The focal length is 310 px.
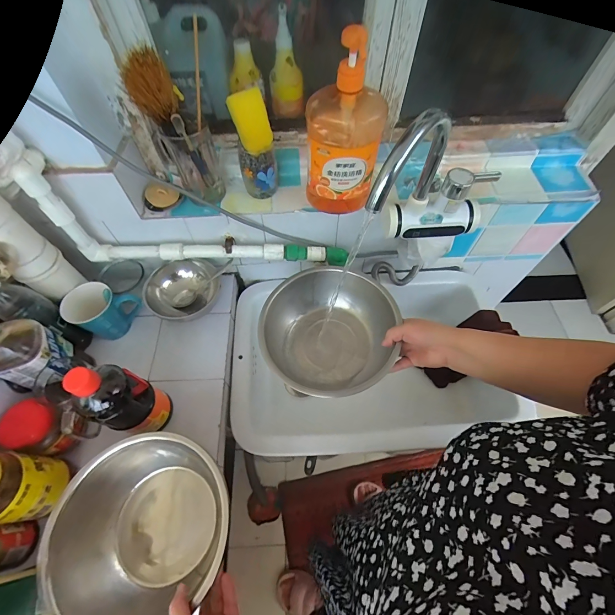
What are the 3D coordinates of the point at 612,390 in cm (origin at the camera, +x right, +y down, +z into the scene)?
(30.3, 8.2, 31.2)

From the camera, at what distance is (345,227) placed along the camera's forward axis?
647 mm

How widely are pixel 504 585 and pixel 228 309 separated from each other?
629 mm

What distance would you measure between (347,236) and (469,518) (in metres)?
0.53

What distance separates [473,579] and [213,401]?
494mm

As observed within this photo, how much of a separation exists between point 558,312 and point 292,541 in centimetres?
156.4

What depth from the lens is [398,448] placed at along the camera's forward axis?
58.6cm

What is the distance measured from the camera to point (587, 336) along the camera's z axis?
150.9cm

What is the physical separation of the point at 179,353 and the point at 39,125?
0.42m

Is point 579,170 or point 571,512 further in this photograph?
point 579,170

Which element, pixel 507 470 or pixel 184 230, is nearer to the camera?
pixel 507 470

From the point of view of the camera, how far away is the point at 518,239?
28.32 inches

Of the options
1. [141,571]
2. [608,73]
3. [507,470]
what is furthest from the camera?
[608,73]

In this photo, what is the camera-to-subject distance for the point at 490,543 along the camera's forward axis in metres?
0.21

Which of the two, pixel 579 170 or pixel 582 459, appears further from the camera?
pixel 579 170

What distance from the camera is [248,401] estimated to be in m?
0.66

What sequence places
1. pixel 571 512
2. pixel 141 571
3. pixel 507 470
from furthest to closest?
pixel 141 571 → pixel 507 470 → pixel 571 512

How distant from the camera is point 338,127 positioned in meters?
0.46

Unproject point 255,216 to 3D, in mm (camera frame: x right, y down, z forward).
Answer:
(-103, -179, 618)

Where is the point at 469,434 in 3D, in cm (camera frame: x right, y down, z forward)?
(15.7, 12.3, 30.4)

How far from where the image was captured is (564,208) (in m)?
0.63

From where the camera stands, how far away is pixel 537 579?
0.574ft

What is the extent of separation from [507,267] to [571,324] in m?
1.07
